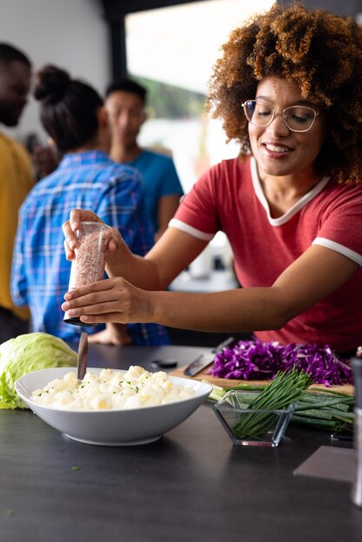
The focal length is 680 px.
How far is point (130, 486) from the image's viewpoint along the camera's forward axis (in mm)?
1100

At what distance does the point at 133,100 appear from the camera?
3.80 meters

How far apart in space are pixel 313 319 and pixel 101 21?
405 cm

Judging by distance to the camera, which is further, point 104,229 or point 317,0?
point 317,0

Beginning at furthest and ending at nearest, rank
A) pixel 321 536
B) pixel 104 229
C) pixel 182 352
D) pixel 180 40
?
pixel 180 40 > pixel 182 352 > pixel 104 229 > pixel 321 536

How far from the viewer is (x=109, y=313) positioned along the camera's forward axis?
1.47 m

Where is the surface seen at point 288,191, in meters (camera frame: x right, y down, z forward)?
(0.32, -0.23, 2.02)

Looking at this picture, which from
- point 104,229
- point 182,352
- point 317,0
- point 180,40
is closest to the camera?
point 104,229

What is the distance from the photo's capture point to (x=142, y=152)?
150 inches

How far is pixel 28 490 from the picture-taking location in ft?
3.61

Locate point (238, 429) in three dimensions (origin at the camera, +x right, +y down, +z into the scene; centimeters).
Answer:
(11, 29, 126)

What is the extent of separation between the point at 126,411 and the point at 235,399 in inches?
9.6

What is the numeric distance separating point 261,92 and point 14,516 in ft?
4.27

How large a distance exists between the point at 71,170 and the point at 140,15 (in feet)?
10.4

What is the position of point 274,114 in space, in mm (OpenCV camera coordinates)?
(247, -413, 1807)

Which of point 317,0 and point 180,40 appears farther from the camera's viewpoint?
point 180,40

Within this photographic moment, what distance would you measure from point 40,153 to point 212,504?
10.4ft

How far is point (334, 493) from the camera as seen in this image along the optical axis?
106 cm

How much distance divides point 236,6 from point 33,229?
10.2ft

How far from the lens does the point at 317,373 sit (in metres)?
1.66

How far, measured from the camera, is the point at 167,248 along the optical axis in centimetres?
207

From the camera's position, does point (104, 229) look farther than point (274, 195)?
No

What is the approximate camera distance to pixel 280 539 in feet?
3.03
